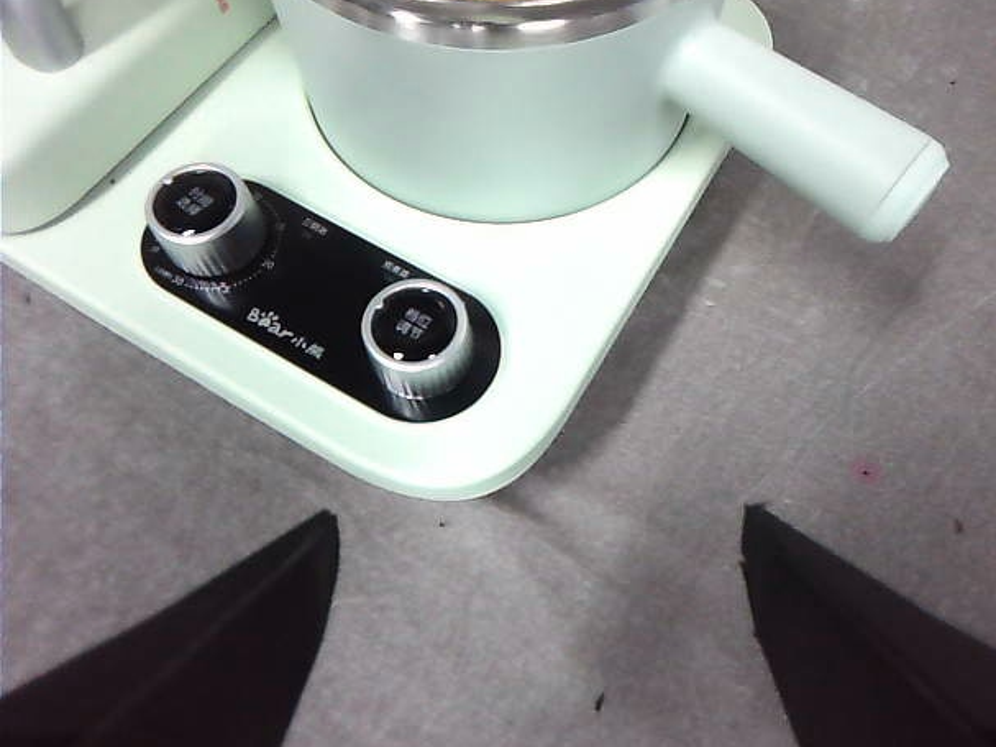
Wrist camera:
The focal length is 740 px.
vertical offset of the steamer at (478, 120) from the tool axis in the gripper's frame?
2.3 inches up

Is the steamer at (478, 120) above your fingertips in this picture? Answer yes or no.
Yes

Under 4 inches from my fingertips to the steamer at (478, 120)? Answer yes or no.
No

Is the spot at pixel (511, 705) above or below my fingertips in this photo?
Below

